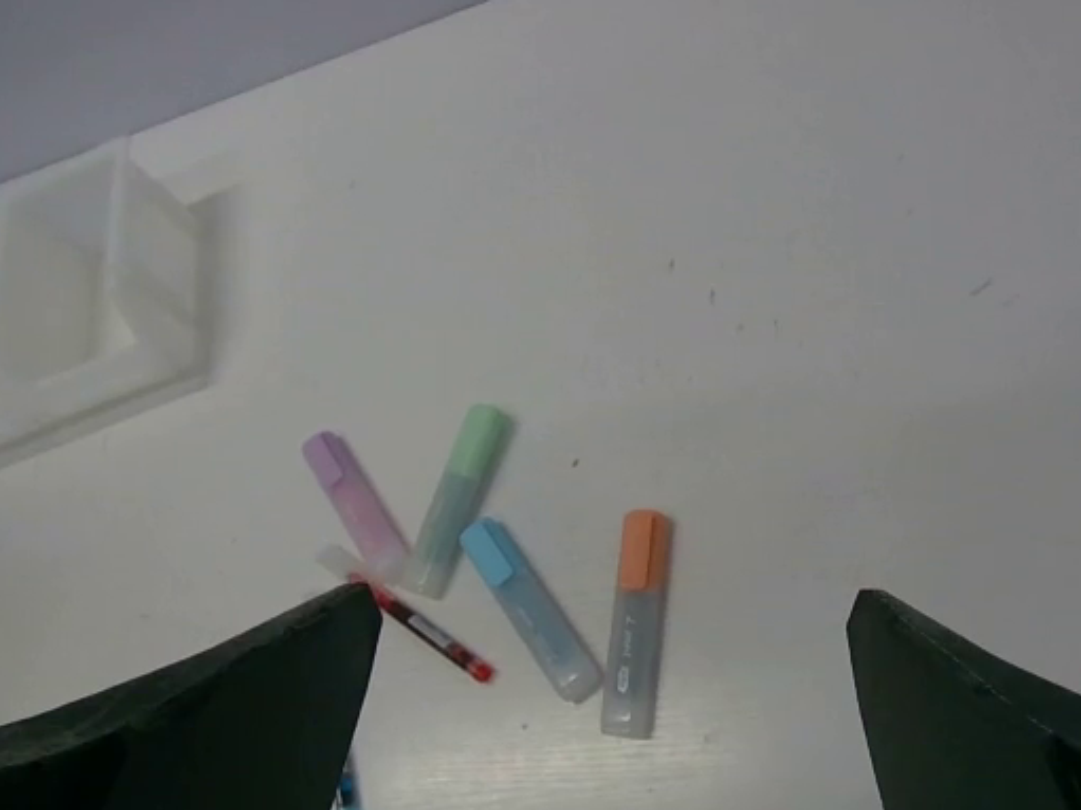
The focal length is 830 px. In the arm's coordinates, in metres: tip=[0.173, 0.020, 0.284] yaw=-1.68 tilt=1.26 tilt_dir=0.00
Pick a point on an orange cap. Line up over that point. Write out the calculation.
Orange cap: pixel (644, 565)
Where the gripper would land: (812, 740)
Error right in the picture ~ -0.078 m
Error up in the picture ~ 0.087 m
Picture right, in the arm's axes = (cos(yaw), sin(yaw)) = (cos(-1.68), sin(-1.68)) = (-0.109, -0.994)
Picture up, in the arm's axes = (-sin(yaw), cos(yaw)) = (0.994, -0.109)
Move = error right * picture right + error up * picture up = -0.078 * (-0.109, -0.994) + 0.087 * (0.994, -0.109) = (0.095, 0.068) m
Goal = tip + move = (0.173, 0.020) + (0.095, 0.068) = (0.268, 0.088) m
Length of the move = sqrt(0.095**2 + 0.068**2) = 0.117 m
Lined up before moving (within 0.02 m)? 0.117 >= 0.02, so no
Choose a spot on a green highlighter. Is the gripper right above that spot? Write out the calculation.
Green highlighter: pixel (468, 470)
Where the gripper would land: (812, 740)
Error right in the picture ~ -0.187 m
Error up in the picture ~ 0.156 m
Picture right, in the arm's axes = (cos(yaw), sin(yaw)) = (cos(-1.68), sin(-1.68)) = (-0.109, -0.994)
Picture up, in the arm's axes = (-sin(yaw), cos(yaw)) = (0.994, -0.109)
Move = error right * picture right + error up * picture up = -0.187 * (-0.109, -0.994) + 0.156 * (0.994, -0.109) = (0.175, 0.169) m
Goal = tip + move = (0.173, 0.020) + (0.175, 0.169) = (0.348, 0.189) m
Length of the move = sqrt(0.175**2 + 0.169**2) = 0.243 m
Lined up (within 0.02 m)? 0.243 >= 0.02, so no
